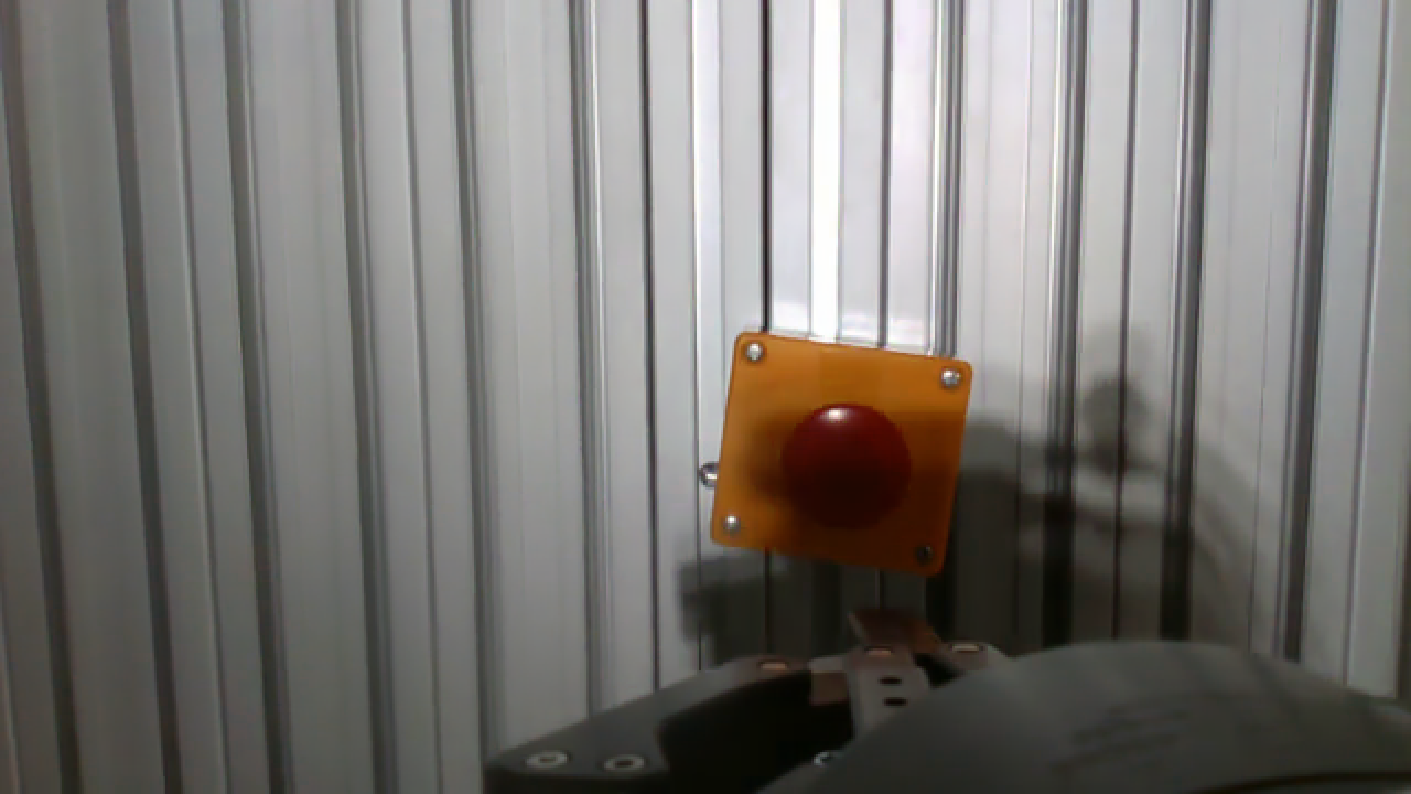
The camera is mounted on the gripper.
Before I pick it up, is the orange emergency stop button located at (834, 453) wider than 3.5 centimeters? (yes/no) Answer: Yes.
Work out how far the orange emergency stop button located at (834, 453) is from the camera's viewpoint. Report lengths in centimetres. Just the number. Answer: 30.3
